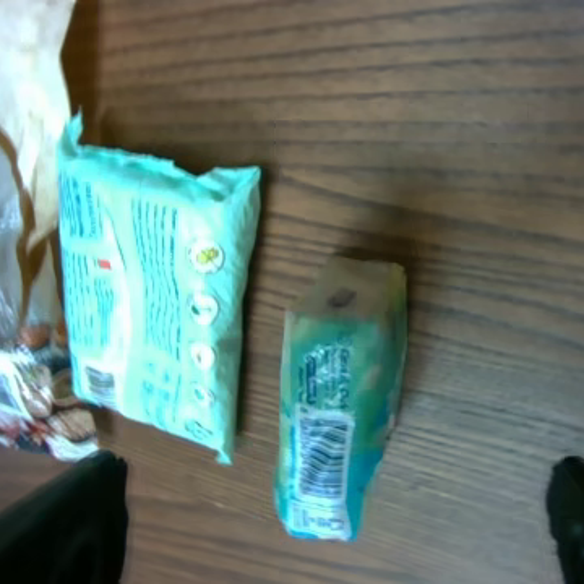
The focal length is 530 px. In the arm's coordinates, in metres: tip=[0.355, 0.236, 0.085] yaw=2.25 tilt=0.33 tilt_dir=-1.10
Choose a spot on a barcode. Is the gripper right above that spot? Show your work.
Barcode: pixel (326, 432)
Where the gripper would land: (440, 302)
Gap right in the image ≈ -0.021 m
Gap up in the image ≈ -0.021 m
Image right, in the arm's axes = (cos(yaw), sin(yaw)) = (cos(2.25), sin(2.25)) = (-0.628, 0.778)
Image up, in the arm's axes = (-sin(yaw), cos(yaw)) = (-0.778, -0.628)
Move = gap right × image right + gap up × image up = -0.021 × (-0.628, 0.778) + (-0.021) × (-0.778, -0.628) = (0.030, -0.003) m
New position = tip + move = (0.355, 0.236) + (0.030, -0.003) = (0.385, 0.233) m
Distance to move = √(0.030² + (-0.003)²) = 0.030 m
Lined up (within 0.02 m)? 0.030 ≥ 0.02, so no
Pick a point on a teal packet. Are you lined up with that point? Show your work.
Teal packet: pixel (156, 221)
Where the gripper would land: (440, 302)
Gap right in the image ≈ -0.089 m
Gap up in the image ≈ 0.027 m
Image right, in the arm's axes = (cos(yaw), sin(yaw)) = (cos(2.25), sin(2.25)) = (-0.628, 0.778)
Image up, in the arm's axes = (-sin(yaw), cos(yaw)) = (-0.778, -0.628)
Move = gap right × image right + gap up × image up = -0.089 × (-0.628, 0.778) + 0.027 × (-0.778, -0.628) = (0.035, -0.086) m
New position = tip + move = (0.355, 0.236) + (0.035, -0.086) = (0.390, 0.150) m
Distance to move = √(0.035² + (-0.086)²) = 0.093 m
Lined up (within 0.02 m)? 0.093 ≥ 0.02, so no
